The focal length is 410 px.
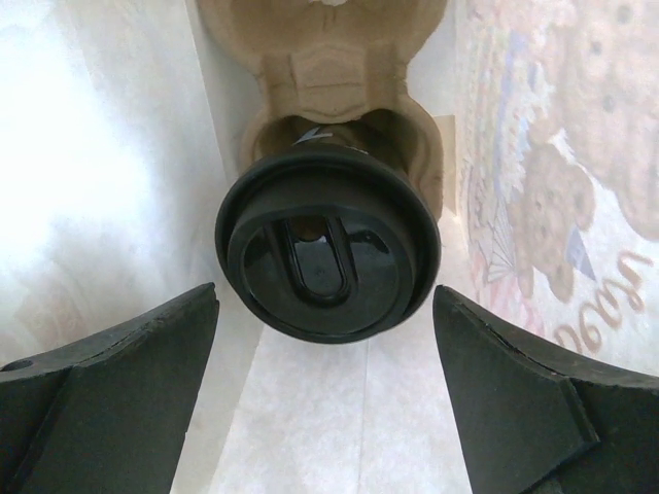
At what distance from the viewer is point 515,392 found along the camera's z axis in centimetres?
7.8

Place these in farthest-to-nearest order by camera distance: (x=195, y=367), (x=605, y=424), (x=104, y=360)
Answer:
(x=195, y=367), (x=104, y=360), (x=605, y=424)

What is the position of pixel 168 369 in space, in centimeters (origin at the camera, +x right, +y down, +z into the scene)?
(-4.5, 3.3, 10.7)

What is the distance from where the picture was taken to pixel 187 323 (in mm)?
121

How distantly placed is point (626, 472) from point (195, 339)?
11.0cm

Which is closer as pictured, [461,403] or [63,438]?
[63,438]

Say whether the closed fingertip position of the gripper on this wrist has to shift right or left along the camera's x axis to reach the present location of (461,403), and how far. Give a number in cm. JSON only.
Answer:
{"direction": "right", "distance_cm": 4.0}

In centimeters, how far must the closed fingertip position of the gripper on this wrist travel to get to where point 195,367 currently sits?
5.0

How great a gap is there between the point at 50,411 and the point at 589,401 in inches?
3.22

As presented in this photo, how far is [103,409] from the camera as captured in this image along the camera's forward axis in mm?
79

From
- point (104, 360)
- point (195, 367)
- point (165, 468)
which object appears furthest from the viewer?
point (195, 367)

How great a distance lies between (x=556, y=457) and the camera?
0.214 ft

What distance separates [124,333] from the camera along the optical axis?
95 mm

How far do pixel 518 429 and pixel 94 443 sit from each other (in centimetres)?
8.1

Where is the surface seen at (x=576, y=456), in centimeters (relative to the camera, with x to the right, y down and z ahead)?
(3.6, 3.2, 6.1)

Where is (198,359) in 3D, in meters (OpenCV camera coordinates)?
(-0.045, 0.037, 0.129)

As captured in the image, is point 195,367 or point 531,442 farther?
point 195,367

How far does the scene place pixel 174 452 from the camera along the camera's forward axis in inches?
4.40

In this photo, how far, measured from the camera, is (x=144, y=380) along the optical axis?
9.4 centimetres

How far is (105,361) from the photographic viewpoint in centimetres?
8.0

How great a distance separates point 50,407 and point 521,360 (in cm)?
8.4

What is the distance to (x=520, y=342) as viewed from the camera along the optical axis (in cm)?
9.0

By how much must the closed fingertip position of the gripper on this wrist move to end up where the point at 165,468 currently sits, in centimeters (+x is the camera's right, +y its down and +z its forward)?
(-4.0, 4.1, -4.3)

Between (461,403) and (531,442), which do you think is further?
(461,403)
